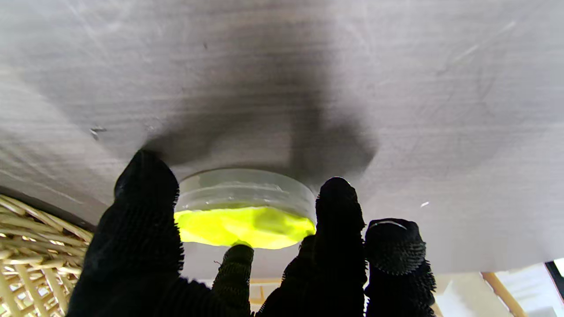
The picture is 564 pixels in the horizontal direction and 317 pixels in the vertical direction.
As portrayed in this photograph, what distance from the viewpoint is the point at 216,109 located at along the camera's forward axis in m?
0.08

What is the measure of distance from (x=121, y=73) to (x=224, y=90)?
0.097ft

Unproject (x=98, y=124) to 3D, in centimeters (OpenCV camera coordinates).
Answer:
(-6.6, -1.6, 8.9)

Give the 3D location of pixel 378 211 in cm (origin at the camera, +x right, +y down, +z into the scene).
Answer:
(7.4, 3.1, 17.4)

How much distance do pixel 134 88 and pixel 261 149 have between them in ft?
0.17

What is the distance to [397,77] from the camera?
7.3 cm

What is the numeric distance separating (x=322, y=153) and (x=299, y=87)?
40mm

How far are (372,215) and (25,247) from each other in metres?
0.22

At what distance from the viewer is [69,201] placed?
15.2 cm

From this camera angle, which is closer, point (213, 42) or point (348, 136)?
point (213, 42)

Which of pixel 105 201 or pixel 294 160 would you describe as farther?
pixel 105 201

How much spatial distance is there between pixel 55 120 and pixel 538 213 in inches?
12.18

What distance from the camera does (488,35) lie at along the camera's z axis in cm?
6.1

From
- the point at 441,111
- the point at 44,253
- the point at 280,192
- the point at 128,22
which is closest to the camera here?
the point at 128,22

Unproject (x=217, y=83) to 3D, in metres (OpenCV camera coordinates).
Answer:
(-0.018, -0.026, 0.074)

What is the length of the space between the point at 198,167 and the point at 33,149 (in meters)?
0.07

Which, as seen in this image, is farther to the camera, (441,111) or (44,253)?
(44,253)

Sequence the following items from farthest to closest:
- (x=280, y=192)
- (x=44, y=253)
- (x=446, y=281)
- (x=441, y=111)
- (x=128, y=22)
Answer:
1. (x=446, y=281)
2. (x=44, y=253)
3. (x=280, y=192)
4. (x=441, y=111)
5. (x=128, y=22)

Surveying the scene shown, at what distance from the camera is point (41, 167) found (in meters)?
0.11

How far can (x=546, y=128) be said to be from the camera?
3.71 inches

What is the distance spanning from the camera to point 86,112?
0.274 feet

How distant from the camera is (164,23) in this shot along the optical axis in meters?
0.06

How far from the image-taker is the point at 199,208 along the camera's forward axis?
0.334ft
